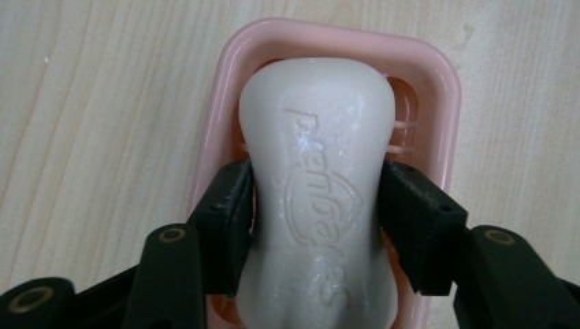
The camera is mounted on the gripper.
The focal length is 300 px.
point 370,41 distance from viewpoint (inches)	4.2
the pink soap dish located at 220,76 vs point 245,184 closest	point 245,184
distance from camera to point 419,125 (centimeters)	10.8
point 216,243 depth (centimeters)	7.0
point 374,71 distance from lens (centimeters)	8.4
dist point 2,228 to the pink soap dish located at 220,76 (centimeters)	13.1
